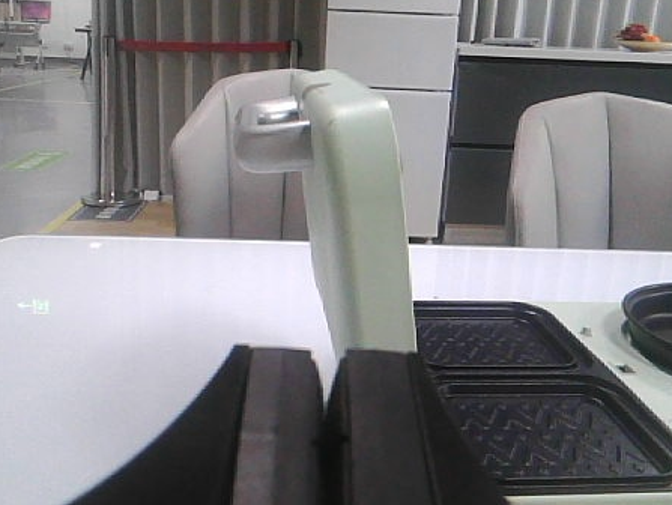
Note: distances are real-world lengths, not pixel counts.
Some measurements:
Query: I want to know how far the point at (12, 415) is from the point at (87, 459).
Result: approximately 8.4 cm
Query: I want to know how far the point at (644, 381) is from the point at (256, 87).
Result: approximately 123.2 cm
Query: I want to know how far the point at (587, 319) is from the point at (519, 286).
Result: approximately 25.3 cm
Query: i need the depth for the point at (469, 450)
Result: approximately 8.9 cm
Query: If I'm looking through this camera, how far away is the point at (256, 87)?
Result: approximately 157.6 cm
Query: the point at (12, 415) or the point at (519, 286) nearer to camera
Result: the point at (12, 415)
